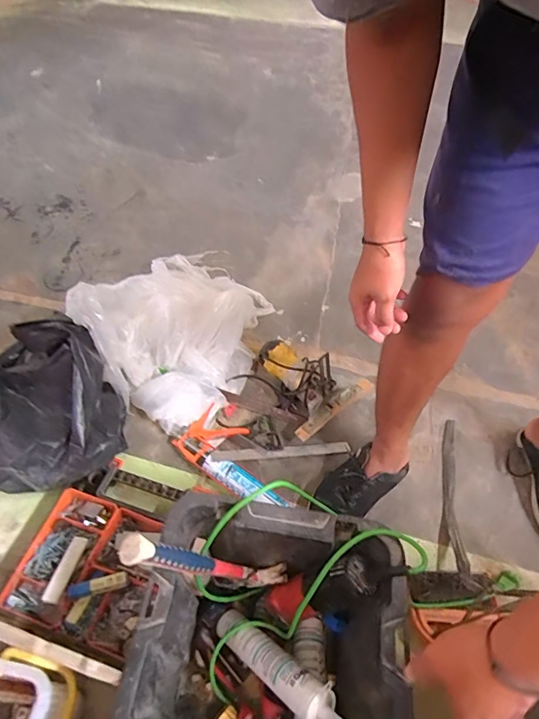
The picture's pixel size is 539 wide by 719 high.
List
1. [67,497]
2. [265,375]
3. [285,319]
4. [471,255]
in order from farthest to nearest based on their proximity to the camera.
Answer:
[285,319], [265,375], [67,497], [471,255]

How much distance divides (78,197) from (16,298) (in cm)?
49.6

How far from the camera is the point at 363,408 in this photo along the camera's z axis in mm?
1046

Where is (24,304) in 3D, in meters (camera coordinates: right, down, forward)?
(-0.688, -0.152, 1.211)

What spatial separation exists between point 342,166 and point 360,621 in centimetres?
152.9

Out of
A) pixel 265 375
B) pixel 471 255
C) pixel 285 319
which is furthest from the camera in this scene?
pixel 285 319

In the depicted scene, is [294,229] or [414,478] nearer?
[414,478]

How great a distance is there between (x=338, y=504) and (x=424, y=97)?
2.102 ft

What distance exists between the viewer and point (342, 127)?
171.9 cm

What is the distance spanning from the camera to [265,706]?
1.959 feet

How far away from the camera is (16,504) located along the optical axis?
0.820 meters

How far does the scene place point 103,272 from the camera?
4.184 ft

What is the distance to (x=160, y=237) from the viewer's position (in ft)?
4.756

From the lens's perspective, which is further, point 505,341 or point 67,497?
point 505,341

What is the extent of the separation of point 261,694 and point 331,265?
3.604 ft

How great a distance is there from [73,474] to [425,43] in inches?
31.11

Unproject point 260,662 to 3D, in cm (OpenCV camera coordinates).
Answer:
(-1.3, 42.7, 59.2)

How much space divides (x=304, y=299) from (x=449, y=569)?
0.753m

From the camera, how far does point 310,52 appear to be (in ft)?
6.657

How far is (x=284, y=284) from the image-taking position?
51.21 inches

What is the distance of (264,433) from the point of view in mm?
951

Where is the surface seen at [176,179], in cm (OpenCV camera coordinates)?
(-36.2, -68.7, 171.6)

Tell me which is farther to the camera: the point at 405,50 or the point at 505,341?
the point at 505,341
